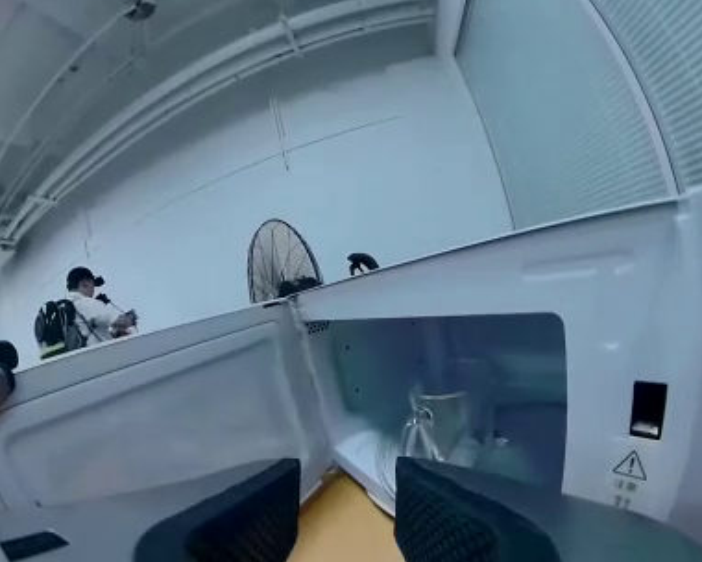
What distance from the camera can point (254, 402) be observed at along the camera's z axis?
26.9 centimetres

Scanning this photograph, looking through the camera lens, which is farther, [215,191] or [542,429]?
[215,191]

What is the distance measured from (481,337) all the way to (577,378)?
361 millimetres

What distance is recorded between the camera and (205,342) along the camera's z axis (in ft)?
0.786

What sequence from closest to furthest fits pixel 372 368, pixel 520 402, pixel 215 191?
pixel 520 402
pixel 372 368
pixel 215 191

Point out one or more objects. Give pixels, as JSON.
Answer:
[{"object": "person", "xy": [80, 309]}, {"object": "clear glass cup", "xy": [435, 424]}]

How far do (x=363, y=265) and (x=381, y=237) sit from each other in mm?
600

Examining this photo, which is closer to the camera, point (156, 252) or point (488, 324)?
point (488, 324)

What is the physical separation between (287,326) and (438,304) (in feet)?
0.723

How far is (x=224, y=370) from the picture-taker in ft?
0.824

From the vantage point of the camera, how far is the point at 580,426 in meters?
0.079

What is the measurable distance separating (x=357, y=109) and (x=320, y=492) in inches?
84.93

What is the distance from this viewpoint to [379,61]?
1839mm

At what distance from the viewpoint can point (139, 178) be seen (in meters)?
2.168

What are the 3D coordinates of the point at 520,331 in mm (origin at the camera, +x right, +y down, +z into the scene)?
(247, 69, 368)

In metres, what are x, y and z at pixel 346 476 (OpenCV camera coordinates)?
(-0.006, 0.259, 0.320)

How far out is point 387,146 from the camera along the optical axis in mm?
1803

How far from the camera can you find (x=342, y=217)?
73.33 inches
